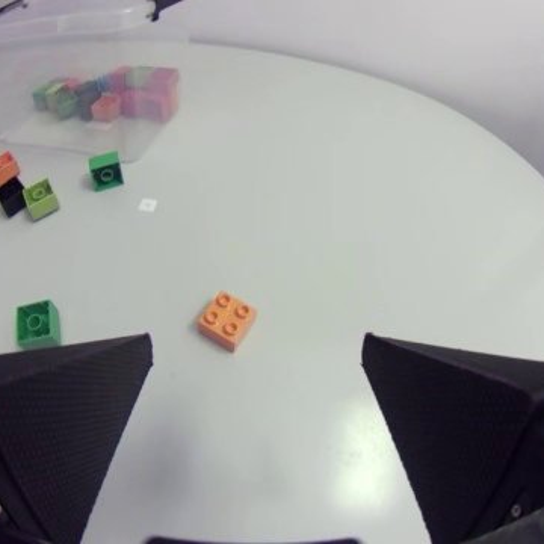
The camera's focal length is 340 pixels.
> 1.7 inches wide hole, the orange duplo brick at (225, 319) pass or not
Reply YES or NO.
YES.
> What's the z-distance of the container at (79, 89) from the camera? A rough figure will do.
Approx. 11 inches.
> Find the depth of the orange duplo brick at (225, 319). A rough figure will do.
Approx. 9 inches.
